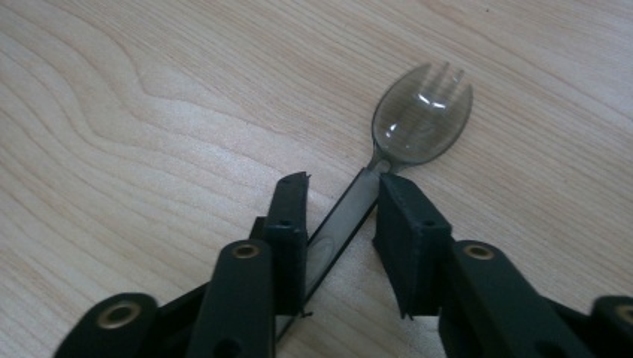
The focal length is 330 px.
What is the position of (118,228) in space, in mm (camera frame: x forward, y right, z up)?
(115, -70, -18)

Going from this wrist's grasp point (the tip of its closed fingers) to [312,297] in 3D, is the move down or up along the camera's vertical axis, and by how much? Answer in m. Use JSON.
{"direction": "down", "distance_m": 0.033}

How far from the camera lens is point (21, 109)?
13.1 centimetres

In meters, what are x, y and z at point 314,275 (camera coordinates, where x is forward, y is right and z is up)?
(0.107, -0.001, -0.032)

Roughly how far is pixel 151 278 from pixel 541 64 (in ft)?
0.564

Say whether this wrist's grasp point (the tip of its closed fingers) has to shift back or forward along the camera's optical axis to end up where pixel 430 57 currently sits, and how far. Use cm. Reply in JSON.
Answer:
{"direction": "forward", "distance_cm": 2.4}

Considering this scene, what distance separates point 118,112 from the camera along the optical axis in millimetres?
130

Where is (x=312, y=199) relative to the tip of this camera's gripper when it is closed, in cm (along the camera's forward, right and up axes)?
(0.5, -1.0, -0.1)

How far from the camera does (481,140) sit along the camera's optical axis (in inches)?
4.86

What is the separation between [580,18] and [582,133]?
5.8 centimetres

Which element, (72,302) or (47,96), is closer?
(72,302)

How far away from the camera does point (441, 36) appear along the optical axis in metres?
0.140

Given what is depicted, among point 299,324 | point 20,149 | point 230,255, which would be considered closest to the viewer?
point 230,255

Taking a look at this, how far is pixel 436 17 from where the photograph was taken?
14.3 centimetres

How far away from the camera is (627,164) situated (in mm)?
119

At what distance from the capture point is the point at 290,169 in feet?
0.398

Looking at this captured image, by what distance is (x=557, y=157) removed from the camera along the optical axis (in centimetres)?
12.0

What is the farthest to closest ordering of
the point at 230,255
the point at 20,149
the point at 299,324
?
1. the point at 20,149
2. the point at 299,324
3. the point at 230,255

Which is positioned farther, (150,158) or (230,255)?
(150,158)

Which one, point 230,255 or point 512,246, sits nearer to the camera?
point 230,255

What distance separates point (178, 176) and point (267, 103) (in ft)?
0.146

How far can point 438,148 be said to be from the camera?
0.392 ft

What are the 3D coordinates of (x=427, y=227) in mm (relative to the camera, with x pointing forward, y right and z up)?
(69, 24, -10)

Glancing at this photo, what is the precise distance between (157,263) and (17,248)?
5.1 cm

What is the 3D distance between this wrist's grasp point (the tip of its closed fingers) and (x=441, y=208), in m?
0.036

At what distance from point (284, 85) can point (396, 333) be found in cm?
10.0
